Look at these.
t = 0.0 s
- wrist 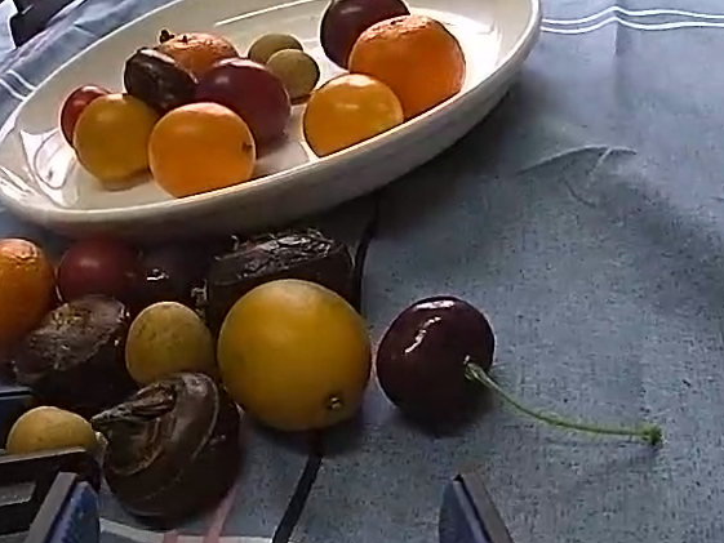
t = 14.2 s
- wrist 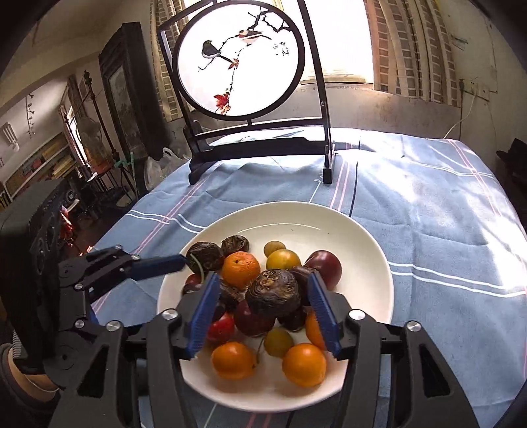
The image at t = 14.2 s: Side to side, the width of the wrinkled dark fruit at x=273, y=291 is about 4 cm.
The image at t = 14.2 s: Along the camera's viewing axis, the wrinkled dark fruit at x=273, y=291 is 15 cm out.
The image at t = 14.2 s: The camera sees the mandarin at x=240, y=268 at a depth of 21 cm.
